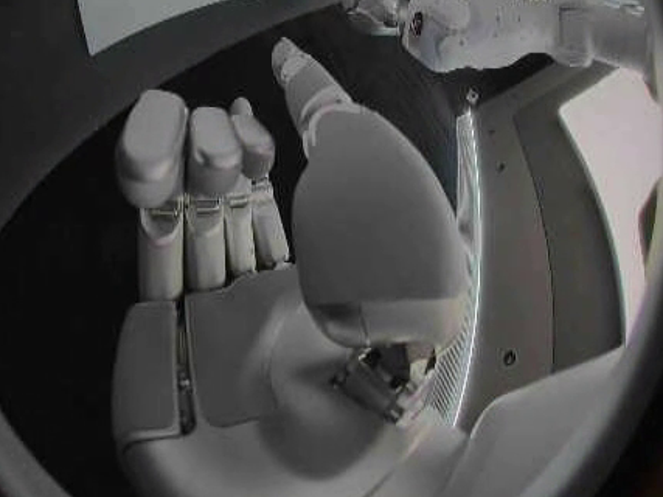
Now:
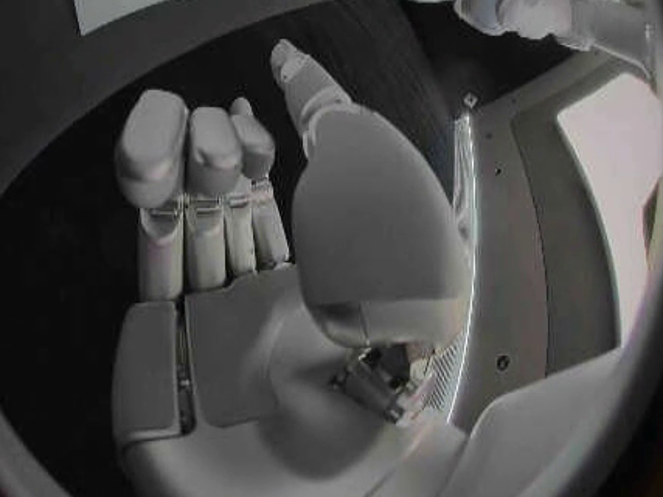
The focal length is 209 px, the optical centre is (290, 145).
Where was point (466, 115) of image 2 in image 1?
[468, 112]
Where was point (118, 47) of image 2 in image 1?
[129, 64]
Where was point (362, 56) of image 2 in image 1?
[365, 57]
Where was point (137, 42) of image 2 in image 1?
[147, 58]
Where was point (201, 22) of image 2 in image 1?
[210, 34]
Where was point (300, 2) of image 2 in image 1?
[306, 8]
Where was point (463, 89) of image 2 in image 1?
[465, 85]
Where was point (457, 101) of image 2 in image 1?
[459, 98]
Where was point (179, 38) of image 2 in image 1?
[189, 51]
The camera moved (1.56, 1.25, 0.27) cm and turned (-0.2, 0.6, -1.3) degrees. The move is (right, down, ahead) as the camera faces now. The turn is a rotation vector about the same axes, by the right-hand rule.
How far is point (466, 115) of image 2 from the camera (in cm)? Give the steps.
In image 1: (468, 112)
Lens distortion: too large to triangulate
Depth ≈ 230.3 cm
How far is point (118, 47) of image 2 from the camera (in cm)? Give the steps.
In image 1: (129, 64)
Lens distortion: too large to triangulate
Depth ≈ 17.8 cm
